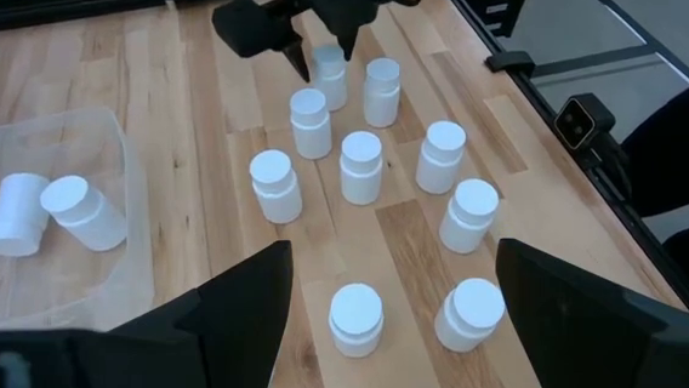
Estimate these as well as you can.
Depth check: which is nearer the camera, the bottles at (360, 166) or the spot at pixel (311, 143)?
The bottles at (360, 166).
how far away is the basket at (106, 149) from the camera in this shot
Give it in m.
~0.450 m.
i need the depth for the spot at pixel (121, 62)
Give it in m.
~0.536 m.
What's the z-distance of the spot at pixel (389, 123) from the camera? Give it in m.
~0.454 m.
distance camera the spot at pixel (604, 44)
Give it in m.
~1.816 m.
